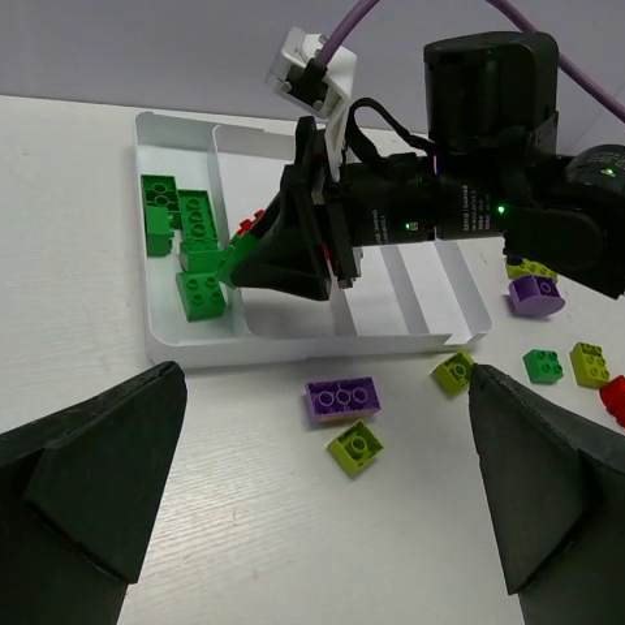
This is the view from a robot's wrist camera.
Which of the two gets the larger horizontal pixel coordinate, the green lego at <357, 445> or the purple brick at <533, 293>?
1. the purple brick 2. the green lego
1
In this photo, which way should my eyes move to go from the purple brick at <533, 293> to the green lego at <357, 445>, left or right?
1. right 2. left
2
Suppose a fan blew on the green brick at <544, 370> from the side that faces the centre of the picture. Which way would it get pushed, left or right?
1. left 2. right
2
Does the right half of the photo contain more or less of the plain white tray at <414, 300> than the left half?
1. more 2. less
1
